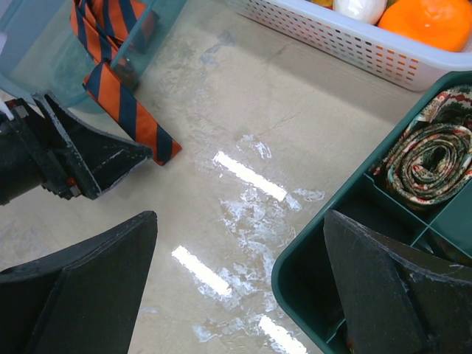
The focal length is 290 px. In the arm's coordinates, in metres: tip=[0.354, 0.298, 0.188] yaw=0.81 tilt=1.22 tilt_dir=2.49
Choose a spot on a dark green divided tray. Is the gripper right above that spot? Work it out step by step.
Dark green divided tray: at (304, 285)
Going straight down, the gripper lands at: (286, 248)
Gap right in the image ≈ 0.018 m
Gap up in the image ≈ -0.037 m
Image right, in the arm's axes = (cos(yaw), sin(yaw)) = (cos(0.81), sin(0.81)) = (0.689, 0.724)
Image up, in the arm's axes = (-sin(yaw), cos(yaw)) = (-0.724, 0.689)
Move = gap right × image right + gap up × image up = 0.018 × (0.689, 0.724) + (-0.037) × (-0.724, 0.689) = (0.039, -0.012) m
Target = tip + move = (0.354, 0.298) + (0.039, -0.012) = (0.393, 0.286) m
Distance to move = √(0.039² + (-0.012)²) = 0.041 m
Lined up (within 0.02 m)? 0.041 ≥ 0.02, so no
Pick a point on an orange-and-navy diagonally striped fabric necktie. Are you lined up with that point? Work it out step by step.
Orange-and-navy diagonally striped fabric necktie: at (102, 23)
Going straight down, the gripper lands at: (286, 248)
Gap right in the image ≈ -0.248 m
Gap up in the image ≈ 0.324 m
Image right, in the arm's axes = (cos(yaw), sin(yaw)) = (cos(0.81), sin(0.81)) = (0.689, 0.724)
Image up, in the arm's axes = (-sin(yaw), cos(yaw)) = (-0.724, 0.689)
Move = gap right × image right + gap up × image up = -0.248 × (0.689, 0.724) + 0.324 × (-0.724, 0.689) = (-0.405, 0.044) m
Target = tip + move = (0.354, 0.298) + (-0.405, 0.044) = (-0.051, 0.342) m
Distance to move = √((-0.405)² + 0.044²) = 0.407 m
Lined up (within 0.02 m)? 0.407 ≥ 0.02, so no
